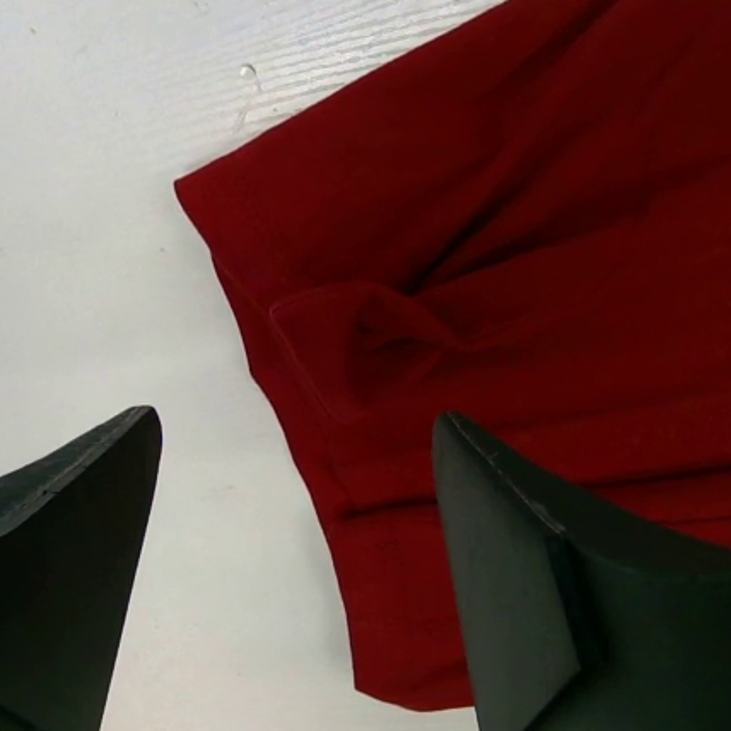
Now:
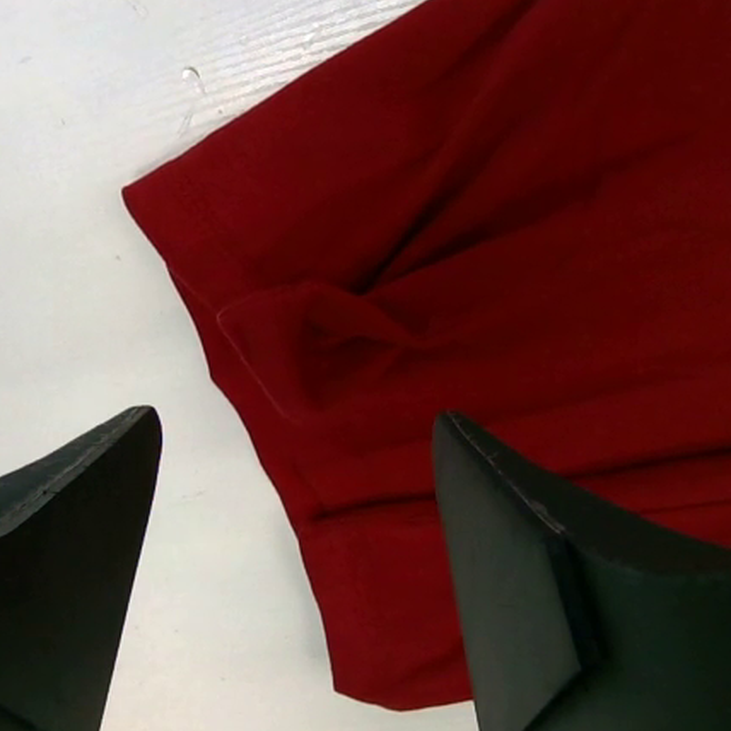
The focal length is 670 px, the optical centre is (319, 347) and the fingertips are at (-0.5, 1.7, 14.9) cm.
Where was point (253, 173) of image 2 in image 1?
[307, 171]
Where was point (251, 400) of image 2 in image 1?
[289, 397]
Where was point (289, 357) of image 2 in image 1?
[339, 355]
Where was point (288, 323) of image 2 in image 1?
[337, 321]
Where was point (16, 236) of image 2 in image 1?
[61, 224]
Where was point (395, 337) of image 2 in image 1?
[441, 339]
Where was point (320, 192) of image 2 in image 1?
[372, 192]
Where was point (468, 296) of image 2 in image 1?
[517, 301]
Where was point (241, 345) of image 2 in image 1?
[290, 341]
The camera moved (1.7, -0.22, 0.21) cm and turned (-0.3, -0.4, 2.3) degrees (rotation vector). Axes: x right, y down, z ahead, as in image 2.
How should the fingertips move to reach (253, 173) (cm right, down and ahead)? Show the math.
Match in image 1: (307, 171)
Lens distortion: small
With the camera's turn undone = (307, 171) rotated by (0.3, 0.4, -2.3) degrees = (305, 168)
Disparity in x = 305 - 253 = 52 px
Pixels from centre = 305 - 319 = -14 px
Depth = (focal length * move right - pixels from centre * move ahead) / disparity = (670 * 1.7 - (-14) * 0.21) / 52 = (1139 - (-2.94)) / 52 = 1141.94 / 52 = 22.0 cm
Right of the camera = (x - centre x) * depth / focal length = (253 - 319) * 22.0 / 670 = -2.2 cm
Down from the camera = (y - centre y) * depth / focal length = (173 - 347) * 22.0 / 670 = -5.7 cm
Offset = (right, down, depth) - fingertips = (-2.2, -5.7, 22.0) - (-0.5, 1.7, 14.9) = (-1.7, -7.4, 7.1) cm
Between the fingers? no
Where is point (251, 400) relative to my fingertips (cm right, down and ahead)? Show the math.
Match in image 1: (289, 397)
Lens distortion: small
With the camera's turn undone = (289, 397) rotated by (0.3, 0.4, -2.3) degrees = (296, 395)
Disparity in x = 296 - 251 = 45 px
Pixels from centre = 296 - 319 = -23 px
Depth = (focal length * move right - pixels from centre * move ahead) / disparity = (670 * 1.7 - (-23) * 0.21) / 45 = (1139 - (-4.83)) / 45 = 1143.83 / 45 = 25.4 cm
Right of the camera = (x - centre x) * depth / focal length = (251 - 319) * 25.4 / 670 = -2.6 cm
Down from the camera = (y - centre y) * depth / focal length = (400 - 347) * 25.4 / 670 = 2.0 cm
Offset = (right, down, depth) - fingertips = (-2.6, 2.0, 25.4) - (-0.5, 1.7, 14.9) = (-2.1, 0.3, 10.5) cm
Between the fingers? no
